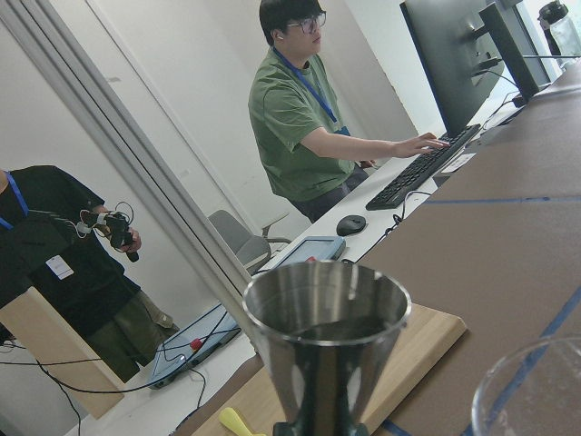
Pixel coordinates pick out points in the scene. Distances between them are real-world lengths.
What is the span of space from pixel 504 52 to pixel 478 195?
505 mm

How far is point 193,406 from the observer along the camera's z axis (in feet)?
2.992

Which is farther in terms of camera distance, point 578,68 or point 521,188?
point 578,68

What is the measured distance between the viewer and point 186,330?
1257 millimetres

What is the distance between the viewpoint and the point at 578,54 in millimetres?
1104

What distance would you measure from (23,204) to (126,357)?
677mm

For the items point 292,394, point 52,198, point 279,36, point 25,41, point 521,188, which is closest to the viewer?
point 292,394

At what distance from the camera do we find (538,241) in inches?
20.92

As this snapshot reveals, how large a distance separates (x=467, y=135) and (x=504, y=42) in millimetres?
326

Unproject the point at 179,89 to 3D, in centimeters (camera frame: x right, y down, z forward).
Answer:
(-66.0, -77.5, 249.8)

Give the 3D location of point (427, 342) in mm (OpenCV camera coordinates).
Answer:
(152, 136, 470)

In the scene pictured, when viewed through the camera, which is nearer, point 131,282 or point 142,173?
point 142,173

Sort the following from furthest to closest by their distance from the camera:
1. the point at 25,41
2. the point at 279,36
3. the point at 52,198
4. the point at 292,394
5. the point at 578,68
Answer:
the point at 52,198, the point at 279,36, the point at 578,68, the point at 25,41, the point at 292,394

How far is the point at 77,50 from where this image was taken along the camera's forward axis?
57.8 centimetres

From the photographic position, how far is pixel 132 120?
1.995 feet

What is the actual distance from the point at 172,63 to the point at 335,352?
2.623 metres

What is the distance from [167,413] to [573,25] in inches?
55.15

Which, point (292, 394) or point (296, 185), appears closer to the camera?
point (292, 394)

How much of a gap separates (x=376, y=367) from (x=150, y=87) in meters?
2.560

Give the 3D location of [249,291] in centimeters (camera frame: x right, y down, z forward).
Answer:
(-1.8, 3.0, 18.0)

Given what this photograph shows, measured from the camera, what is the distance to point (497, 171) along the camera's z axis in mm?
767

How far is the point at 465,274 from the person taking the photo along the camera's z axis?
56.2 cm

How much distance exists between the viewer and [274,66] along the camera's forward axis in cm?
154.6
